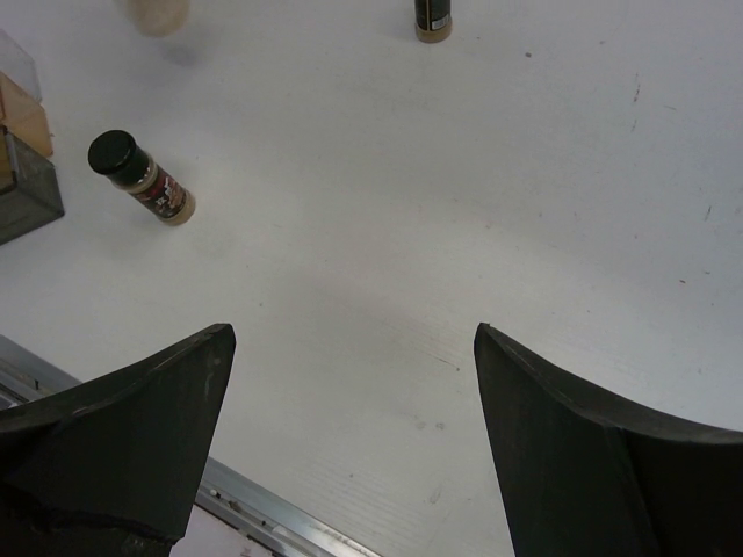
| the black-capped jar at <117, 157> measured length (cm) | 10.6 |
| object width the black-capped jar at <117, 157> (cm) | 3.5 |
